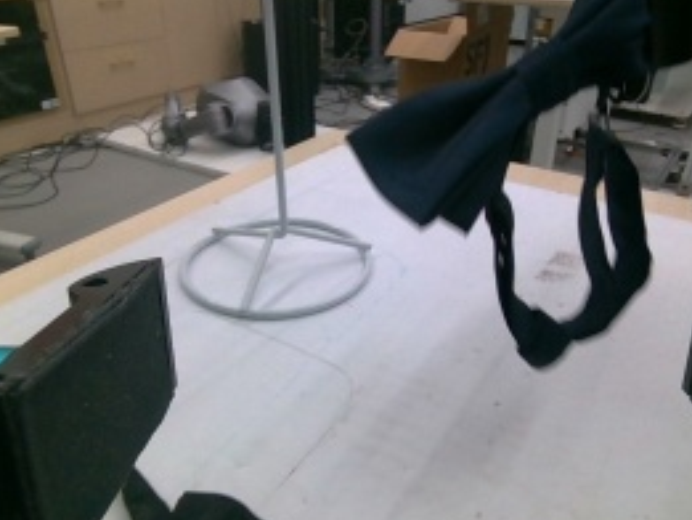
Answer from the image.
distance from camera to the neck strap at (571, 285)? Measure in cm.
I'd estimate 39.9cm.

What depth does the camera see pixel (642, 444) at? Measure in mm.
Roughly 272mm from the viewpoint.

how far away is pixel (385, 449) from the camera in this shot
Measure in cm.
Around 27.2cm.

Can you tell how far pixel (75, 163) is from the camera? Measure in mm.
Depth: 2403mm.

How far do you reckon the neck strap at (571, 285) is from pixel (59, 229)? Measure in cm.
About 184.1cm.

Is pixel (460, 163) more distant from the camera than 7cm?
Yes

